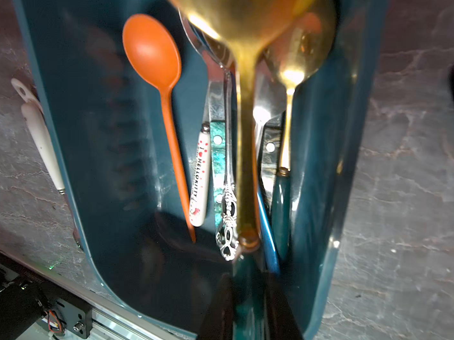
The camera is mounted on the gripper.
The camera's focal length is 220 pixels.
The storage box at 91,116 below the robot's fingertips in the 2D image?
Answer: Nope.
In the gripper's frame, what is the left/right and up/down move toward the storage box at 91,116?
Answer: 10.5 centimetres to the left; 5.1 centimetres up.
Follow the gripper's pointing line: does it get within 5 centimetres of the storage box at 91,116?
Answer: Nope.
